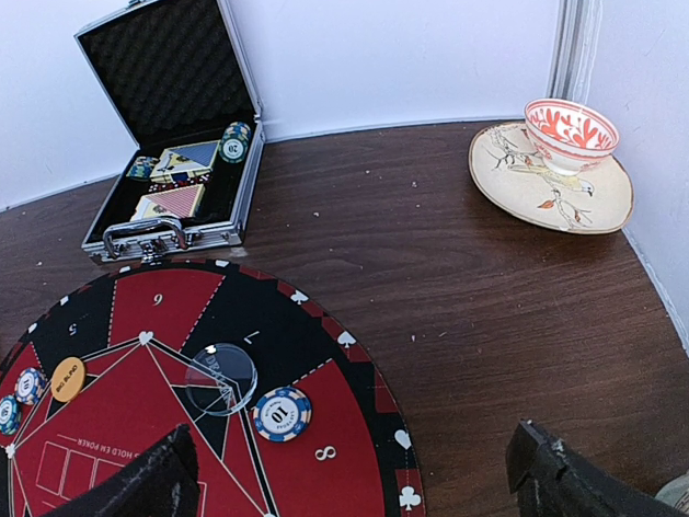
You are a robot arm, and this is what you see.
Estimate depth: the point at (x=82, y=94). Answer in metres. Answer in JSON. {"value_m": 0.431}
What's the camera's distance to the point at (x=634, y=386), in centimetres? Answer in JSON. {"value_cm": 22.1}
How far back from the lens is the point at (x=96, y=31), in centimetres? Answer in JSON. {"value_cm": 33.1}
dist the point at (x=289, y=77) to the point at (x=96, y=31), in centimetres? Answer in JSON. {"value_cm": 26.9}
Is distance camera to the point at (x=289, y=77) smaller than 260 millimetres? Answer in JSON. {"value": false}
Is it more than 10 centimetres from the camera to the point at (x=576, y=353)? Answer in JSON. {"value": true}
